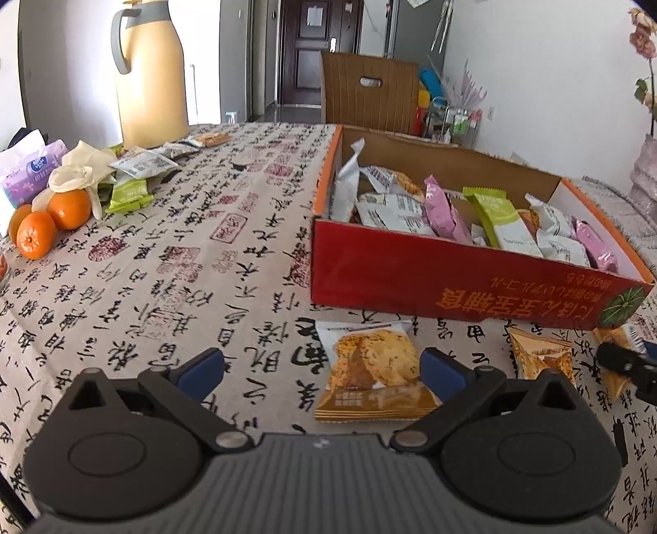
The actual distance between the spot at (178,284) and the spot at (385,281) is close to 6.1 in.
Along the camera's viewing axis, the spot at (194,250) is 9.9 in out.
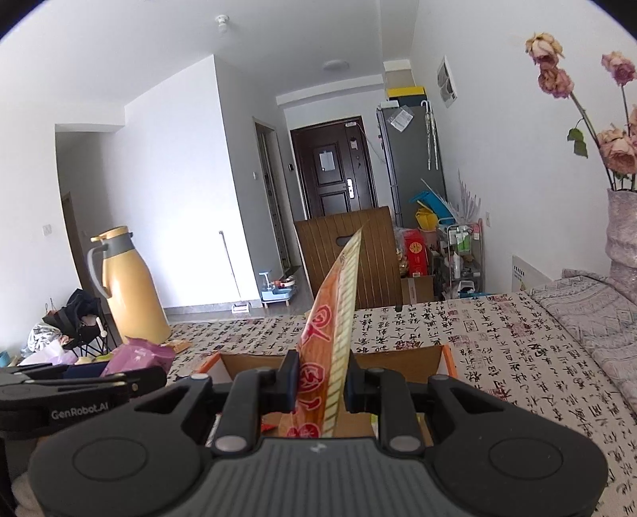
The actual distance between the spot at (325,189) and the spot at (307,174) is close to 15.3 in.
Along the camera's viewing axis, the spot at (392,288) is 46.6 in out.
